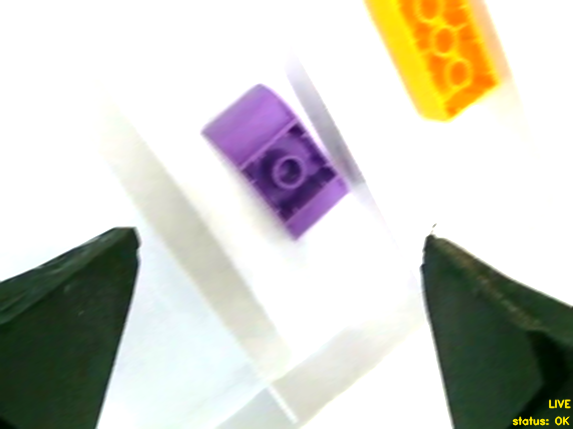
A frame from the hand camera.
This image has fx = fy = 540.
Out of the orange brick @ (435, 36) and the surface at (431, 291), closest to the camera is the surface at (431, 291).
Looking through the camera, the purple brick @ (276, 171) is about 21.2 cm away.
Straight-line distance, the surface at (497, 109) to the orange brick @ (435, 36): 5.0 cm.
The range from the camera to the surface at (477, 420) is 10.6 cm.
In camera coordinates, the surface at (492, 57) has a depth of 23.2 cm.
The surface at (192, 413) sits 25.2 cm from the camera.
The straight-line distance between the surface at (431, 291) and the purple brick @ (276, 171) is 9.1 cm.
